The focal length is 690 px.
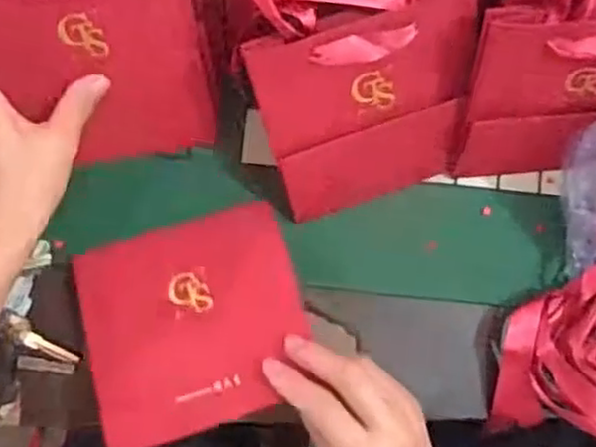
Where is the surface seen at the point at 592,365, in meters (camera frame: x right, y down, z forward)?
(0.195, 0.094, 0.448)

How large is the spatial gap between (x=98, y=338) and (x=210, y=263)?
86mm

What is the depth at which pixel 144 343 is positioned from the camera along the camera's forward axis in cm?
44.8

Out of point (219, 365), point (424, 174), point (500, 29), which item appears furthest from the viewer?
point (424, 174)

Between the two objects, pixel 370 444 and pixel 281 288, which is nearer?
pixel 370 444

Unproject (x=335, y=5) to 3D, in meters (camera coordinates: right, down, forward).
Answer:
(0.022, -0.125, 0.401)

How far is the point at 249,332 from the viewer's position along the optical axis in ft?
1.464

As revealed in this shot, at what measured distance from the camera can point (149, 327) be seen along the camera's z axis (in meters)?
0.452

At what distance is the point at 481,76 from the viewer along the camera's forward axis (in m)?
0.413

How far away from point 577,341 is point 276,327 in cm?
20.3

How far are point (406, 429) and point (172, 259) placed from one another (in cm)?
18.9

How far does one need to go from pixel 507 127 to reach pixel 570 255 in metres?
0.110

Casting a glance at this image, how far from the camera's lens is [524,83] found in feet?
1.373

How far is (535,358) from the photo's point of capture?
459 millimetres

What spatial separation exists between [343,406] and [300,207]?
13.9 centimetres

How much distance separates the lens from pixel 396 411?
407 millimetres

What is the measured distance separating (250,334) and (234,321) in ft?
0.046

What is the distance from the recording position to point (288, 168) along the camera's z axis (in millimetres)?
451

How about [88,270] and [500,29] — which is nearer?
[500,29]

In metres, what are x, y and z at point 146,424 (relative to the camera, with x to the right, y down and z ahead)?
(-0.093, 0.124, 0.427)

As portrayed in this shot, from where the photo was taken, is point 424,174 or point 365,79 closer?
point 365,79

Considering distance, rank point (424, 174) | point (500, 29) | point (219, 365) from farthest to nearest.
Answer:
point (424, 174) → point (219, 365) → point (500, 29)

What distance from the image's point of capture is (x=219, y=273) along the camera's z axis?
0.464 m
